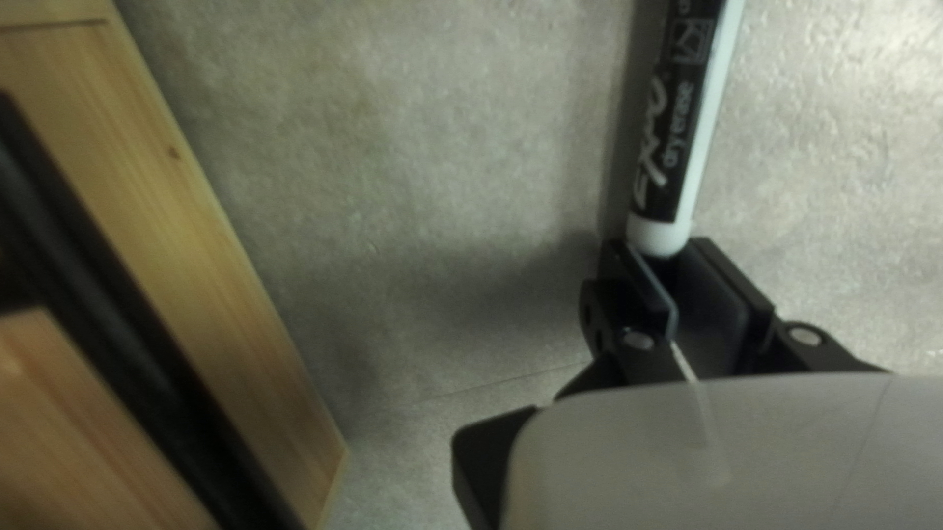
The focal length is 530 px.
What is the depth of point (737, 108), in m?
0.144
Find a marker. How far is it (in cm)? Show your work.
Location: (689, 78)
Edges: (646, 116), (712, 131)
Size in the image = √((712 - 646)² + (131 - 116)²) = 68 px
True size ≈ 1.7 cm
Distance from the camera = focal length × true size / size in the image = 530 × 1.7 / 68 = 13.2 cm
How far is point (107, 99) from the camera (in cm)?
12.8
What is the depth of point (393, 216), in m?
0.166
